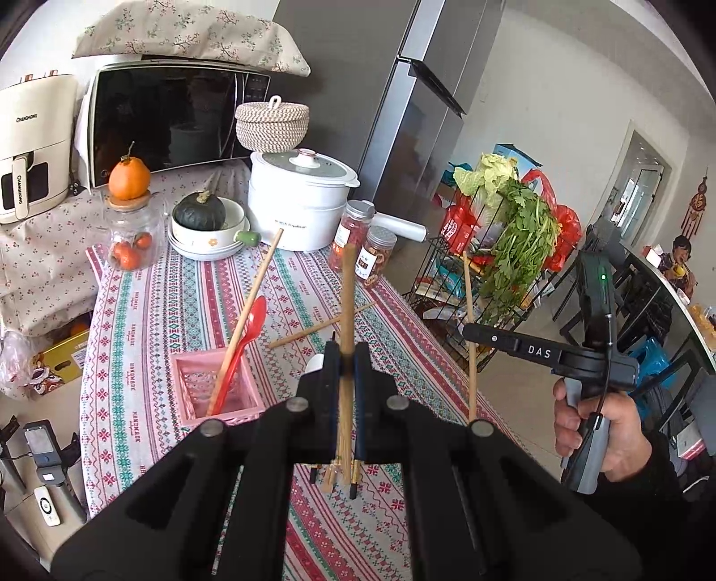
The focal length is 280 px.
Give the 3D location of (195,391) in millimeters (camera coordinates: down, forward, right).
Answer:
(124, 260, -169)

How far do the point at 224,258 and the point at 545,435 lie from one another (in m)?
1.224

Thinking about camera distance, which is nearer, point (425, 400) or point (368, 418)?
point (368, 418)

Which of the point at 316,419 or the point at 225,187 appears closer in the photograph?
the point at 316,419

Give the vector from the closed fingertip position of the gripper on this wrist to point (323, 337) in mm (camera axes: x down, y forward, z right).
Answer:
(57, 309, -35)

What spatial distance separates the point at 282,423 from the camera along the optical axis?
0.070m

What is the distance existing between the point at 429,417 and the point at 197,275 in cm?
47.9

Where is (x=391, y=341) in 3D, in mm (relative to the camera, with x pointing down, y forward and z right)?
(107, 473, 80)

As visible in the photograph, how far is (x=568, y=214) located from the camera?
43.3 cm

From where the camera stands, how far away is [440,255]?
701 mm

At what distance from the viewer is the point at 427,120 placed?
76.3cm

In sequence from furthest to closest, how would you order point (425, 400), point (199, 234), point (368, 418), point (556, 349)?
1. point (199, 234)
2. point (425, 400)
3. point (556, 349)
4. point (368, 418)

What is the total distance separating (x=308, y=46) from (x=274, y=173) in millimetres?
568

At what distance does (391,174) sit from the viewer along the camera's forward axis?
0.765m

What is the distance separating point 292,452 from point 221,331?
359 mm

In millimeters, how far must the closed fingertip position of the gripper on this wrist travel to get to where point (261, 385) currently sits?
255

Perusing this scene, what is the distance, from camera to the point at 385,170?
717mm

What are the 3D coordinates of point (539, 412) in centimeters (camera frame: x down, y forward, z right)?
(53.9, 82.4, 79.7)

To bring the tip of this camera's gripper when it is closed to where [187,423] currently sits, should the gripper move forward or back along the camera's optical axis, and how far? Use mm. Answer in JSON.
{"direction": "forward", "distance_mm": 47}

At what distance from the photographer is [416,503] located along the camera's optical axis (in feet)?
0.144

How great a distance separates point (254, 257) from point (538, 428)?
1.138 metres

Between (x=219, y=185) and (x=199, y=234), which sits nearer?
(x=199, y=234)

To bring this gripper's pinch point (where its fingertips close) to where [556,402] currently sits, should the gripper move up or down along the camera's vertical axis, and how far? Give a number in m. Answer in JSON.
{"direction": "down", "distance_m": 0.073}

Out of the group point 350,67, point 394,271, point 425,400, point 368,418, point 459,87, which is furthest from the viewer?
point 394,271

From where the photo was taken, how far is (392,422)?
2.96 inches

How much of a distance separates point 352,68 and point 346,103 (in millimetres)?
116

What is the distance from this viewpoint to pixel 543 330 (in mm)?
1321
